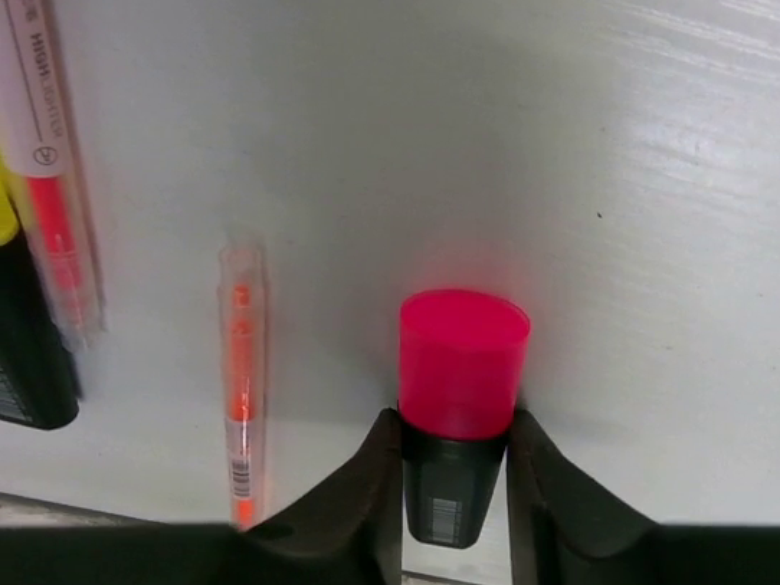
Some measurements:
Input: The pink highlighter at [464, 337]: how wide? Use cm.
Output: 2.5
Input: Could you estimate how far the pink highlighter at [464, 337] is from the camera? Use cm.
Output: 11.0
